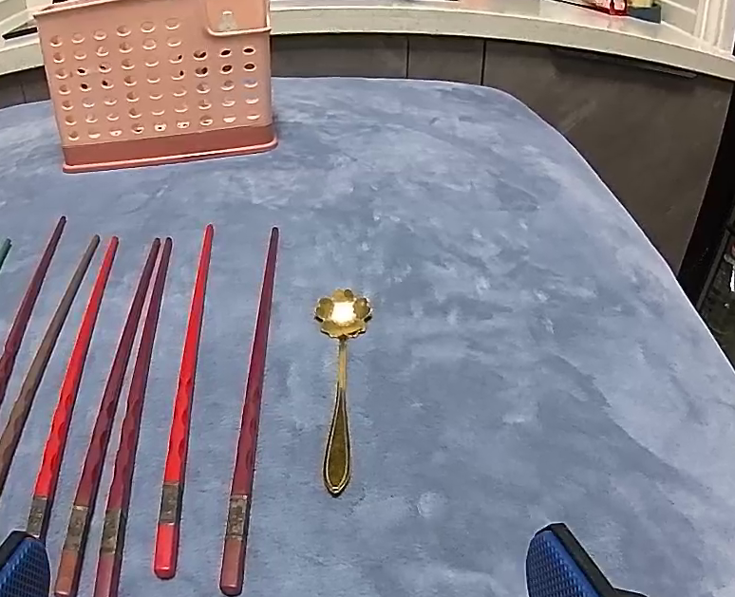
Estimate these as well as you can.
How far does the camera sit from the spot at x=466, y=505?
roughly 8.7 inches

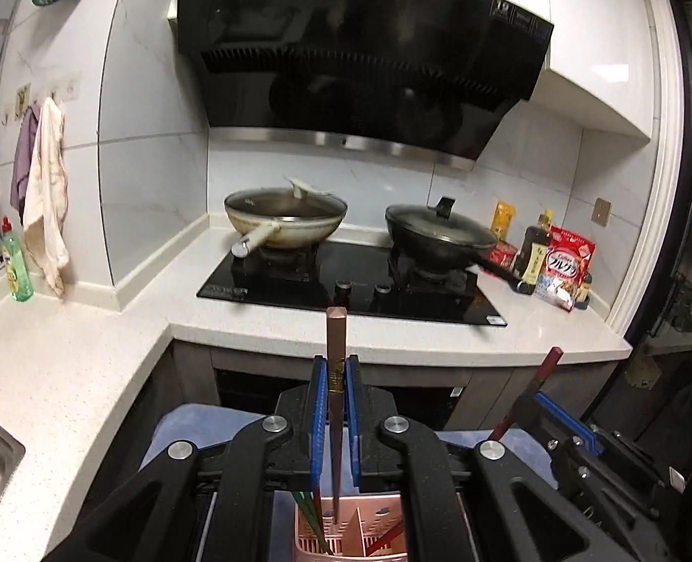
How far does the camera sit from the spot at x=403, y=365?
roughly 24.6 inches

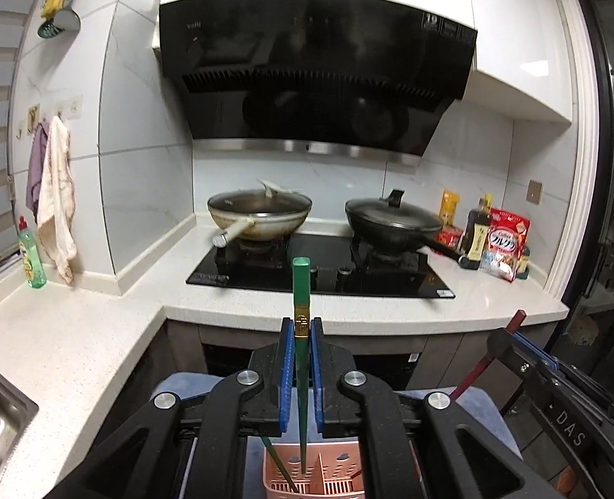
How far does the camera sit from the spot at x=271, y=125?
roughly 34.6 inches

